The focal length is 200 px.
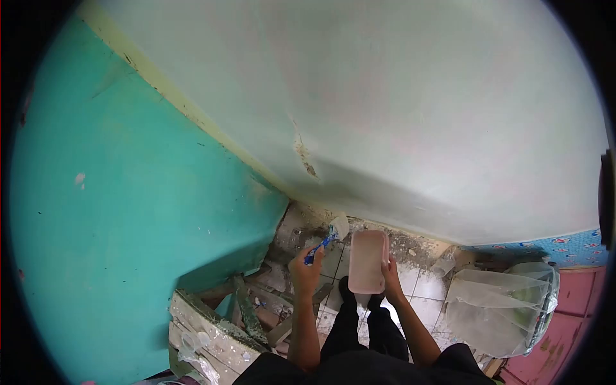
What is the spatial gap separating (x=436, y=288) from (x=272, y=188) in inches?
54.66

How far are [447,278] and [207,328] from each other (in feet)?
5.07

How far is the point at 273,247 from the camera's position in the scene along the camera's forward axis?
58.76 inches

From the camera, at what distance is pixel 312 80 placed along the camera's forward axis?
0.872 ft

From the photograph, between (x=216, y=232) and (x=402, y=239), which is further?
(x=402, y=239)

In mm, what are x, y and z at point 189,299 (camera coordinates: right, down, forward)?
(-460, 373, 559)

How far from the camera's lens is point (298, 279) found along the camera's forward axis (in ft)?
1.43

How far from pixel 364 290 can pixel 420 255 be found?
1003 mm

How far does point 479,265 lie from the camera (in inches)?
42.61

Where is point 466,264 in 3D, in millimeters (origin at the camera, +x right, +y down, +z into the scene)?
(1217, 514, 1152)

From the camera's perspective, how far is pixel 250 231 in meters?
1.12

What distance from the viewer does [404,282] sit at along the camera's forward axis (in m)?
1.22

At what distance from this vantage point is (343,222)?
0.54 metres

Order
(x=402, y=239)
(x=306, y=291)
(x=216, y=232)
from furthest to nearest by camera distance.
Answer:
1. (x=402, y=239)
2. (x=216, y=232)
3. (x=306, y=291)

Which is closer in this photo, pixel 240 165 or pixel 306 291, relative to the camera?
pixel 306 291

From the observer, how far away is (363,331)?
3.927ft

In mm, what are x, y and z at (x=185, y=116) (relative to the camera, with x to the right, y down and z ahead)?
(-386, -253, 469)

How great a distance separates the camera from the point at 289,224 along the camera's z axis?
1.50m

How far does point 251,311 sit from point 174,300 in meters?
0.32

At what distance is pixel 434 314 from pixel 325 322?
33.80 inches

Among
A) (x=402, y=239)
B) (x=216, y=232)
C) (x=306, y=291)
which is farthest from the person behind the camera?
(x=402, y=239)

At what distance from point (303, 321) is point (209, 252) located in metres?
0.63

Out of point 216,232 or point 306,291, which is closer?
point 306,291
